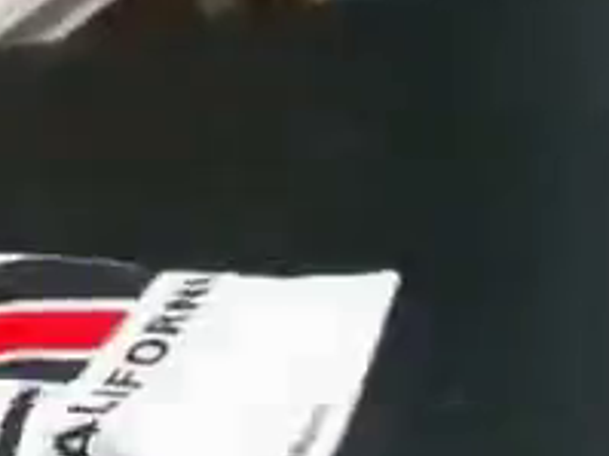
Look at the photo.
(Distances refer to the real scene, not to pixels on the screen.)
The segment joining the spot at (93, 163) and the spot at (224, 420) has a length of 226mm.
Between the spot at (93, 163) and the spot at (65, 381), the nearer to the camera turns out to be the spot at (65, 381).
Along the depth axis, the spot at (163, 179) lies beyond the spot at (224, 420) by 163mm.
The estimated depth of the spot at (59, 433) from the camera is 275mm.
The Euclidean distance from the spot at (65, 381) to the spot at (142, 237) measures 96mm.
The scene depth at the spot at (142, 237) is 382mm.
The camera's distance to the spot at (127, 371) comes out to 296mm.
